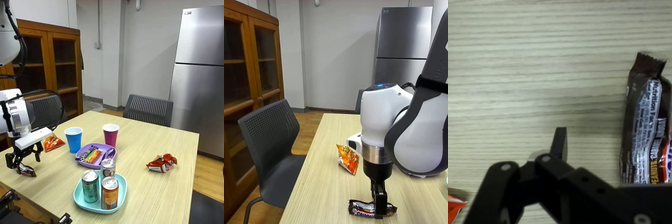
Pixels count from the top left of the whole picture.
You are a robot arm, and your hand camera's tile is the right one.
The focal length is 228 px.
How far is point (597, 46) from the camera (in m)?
0.166
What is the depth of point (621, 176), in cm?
17.7
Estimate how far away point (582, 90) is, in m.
0.174
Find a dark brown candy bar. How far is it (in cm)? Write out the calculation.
Pixel: (649, 118)
Endpoints: (623, 118), (670, 119)
Apparent size = sqrt((670 - 623)**2 + (119 - 118)**2) = 47 px
True size ~ 3.2 cm
Depth = focal length * true size / apparent size = 228 * 3.2 / 47 = 15.5 cm
